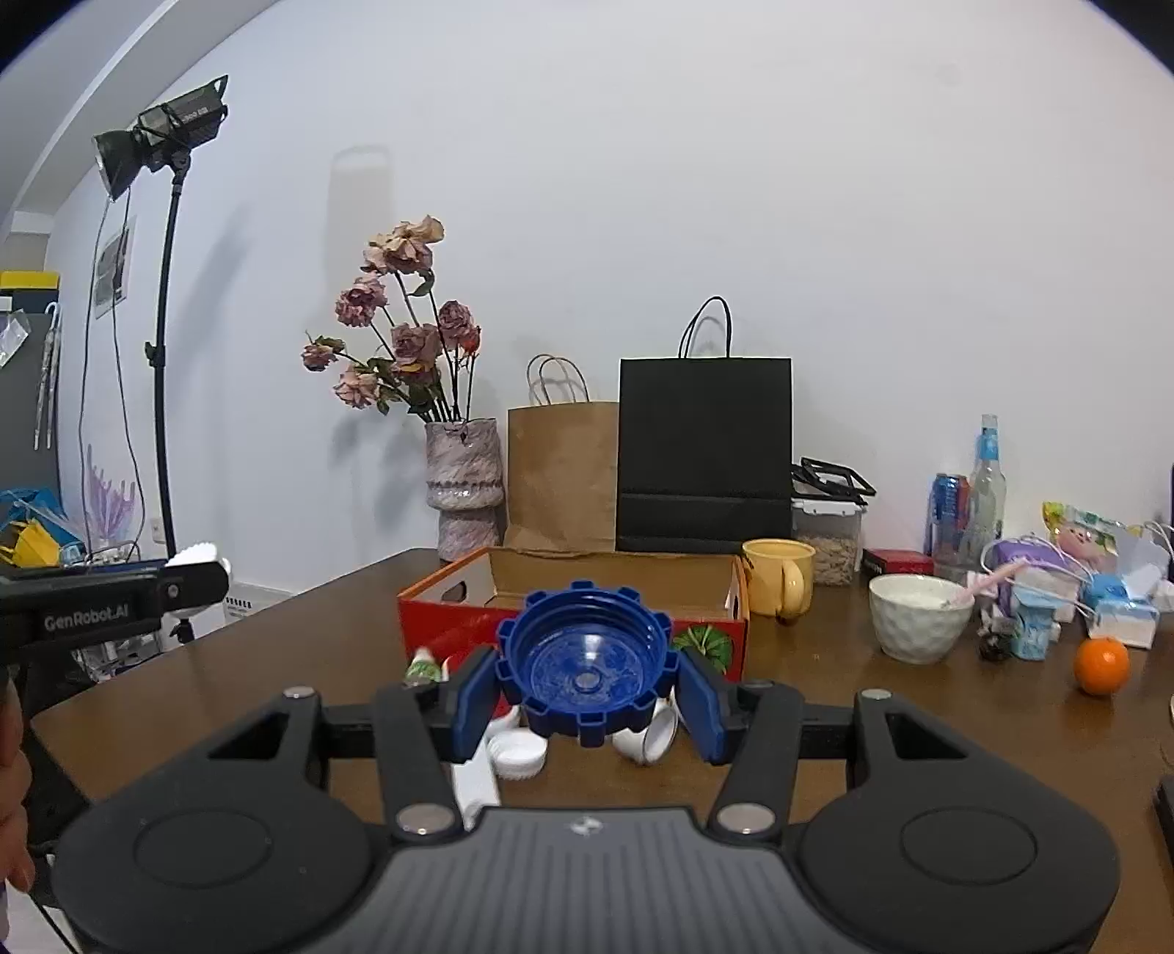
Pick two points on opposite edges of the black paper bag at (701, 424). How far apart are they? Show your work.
Physical size ~ 25.0 cm
Opposite edges: (619, 424), (791, 424)
Size in pixels = 791 - 619 = 172 px
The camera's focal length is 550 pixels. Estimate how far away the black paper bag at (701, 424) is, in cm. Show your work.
Depth = focal length * physical size / size in pixels = 550 * 25.0 / 172 = 79.9 cm
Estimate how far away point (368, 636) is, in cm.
59.4
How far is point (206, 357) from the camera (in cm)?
120.6
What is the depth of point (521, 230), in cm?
88.9
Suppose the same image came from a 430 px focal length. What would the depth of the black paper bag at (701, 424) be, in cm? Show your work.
Depth = focal length * physical size / size in pixels = 430 * 25.0 / 172 = 62.5 cm
